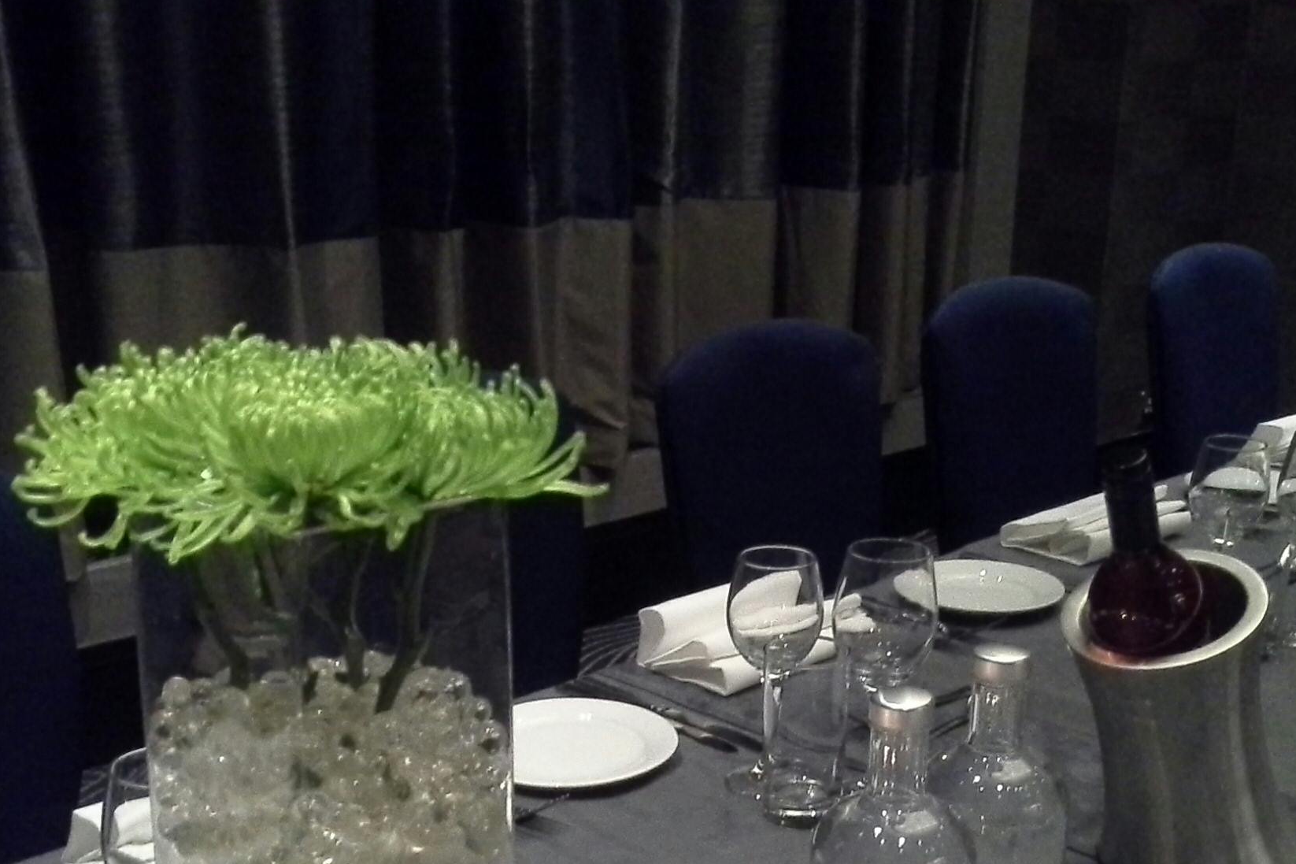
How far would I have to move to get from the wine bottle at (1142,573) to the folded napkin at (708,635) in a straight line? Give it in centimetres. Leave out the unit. 45.8
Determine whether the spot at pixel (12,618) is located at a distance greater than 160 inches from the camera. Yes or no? no
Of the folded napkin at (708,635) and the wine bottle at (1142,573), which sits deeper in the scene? folded napkin
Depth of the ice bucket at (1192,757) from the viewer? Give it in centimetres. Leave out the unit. 158.8
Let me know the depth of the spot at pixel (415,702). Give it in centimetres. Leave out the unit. 115.3
